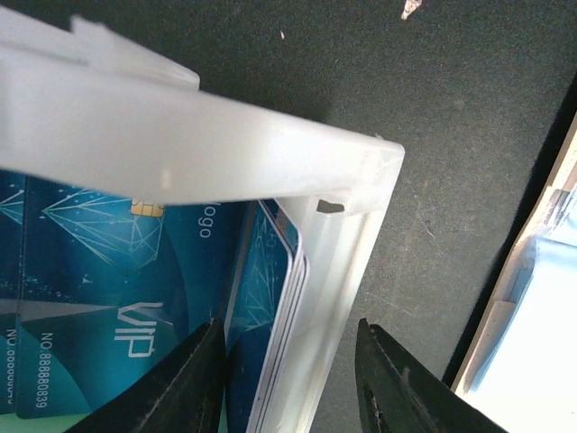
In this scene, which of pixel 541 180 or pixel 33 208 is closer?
pixel 33 208

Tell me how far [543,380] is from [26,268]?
0.582ft

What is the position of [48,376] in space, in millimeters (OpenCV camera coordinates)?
(-69, 45, 101)

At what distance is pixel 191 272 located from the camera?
0.341ft

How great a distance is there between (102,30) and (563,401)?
20.6 centimetres

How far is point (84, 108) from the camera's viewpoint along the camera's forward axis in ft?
0.138

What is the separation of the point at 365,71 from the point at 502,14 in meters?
0.042

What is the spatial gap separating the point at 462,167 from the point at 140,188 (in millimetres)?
102

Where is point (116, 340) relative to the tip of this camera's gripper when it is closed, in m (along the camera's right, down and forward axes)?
(-0.051, 0.003, 0.008)

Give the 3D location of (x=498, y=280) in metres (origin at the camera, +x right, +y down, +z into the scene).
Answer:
(0.075, 0.022, 0.126)

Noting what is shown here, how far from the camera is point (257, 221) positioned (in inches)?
3.55

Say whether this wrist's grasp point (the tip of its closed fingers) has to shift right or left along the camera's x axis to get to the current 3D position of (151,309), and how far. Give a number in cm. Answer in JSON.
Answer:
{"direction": "left", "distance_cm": 4.1}

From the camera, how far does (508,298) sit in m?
0.124

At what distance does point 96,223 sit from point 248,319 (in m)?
0.048

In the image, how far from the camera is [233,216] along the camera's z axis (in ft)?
0.333

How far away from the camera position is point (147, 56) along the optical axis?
9.5cm

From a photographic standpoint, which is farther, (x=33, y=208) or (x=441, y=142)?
(x=441, y=142)

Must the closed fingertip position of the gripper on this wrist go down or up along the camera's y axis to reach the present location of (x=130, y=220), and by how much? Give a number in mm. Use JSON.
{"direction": "up", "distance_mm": 33}

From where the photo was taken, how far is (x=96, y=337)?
0.102 metres

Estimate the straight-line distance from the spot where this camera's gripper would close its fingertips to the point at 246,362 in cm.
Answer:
1.6

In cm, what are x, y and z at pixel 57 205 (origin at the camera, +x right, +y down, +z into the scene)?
(-6.0, -0.4, 9.0)

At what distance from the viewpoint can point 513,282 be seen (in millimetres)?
123

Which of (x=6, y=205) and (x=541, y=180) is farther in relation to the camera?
(x=541, y=180)

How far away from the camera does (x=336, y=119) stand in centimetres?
10.6

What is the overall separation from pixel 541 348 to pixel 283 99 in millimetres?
126
